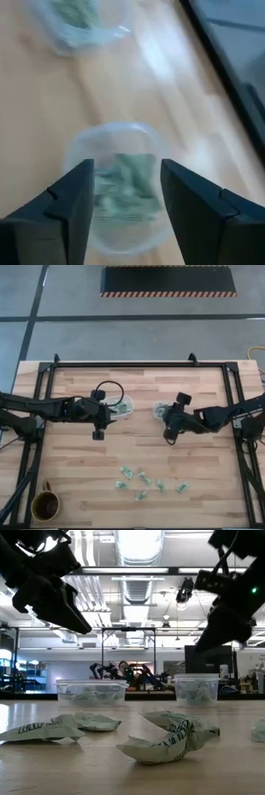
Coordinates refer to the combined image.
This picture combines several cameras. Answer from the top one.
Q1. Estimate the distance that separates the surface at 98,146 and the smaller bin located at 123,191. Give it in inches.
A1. around 1.5 inches

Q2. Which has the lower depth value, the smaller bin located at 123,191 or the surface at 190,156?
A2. the smaller bin located at 123,191

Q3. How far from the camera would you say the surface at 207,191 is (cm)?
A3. around 7.7 centimeters

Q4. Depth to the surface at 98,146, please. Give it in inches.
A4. around 7.1 inches

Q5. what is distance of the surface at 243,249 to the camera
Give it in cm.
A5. around 5.6 centimeters

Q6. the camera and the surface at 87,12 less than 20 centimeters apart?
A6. no

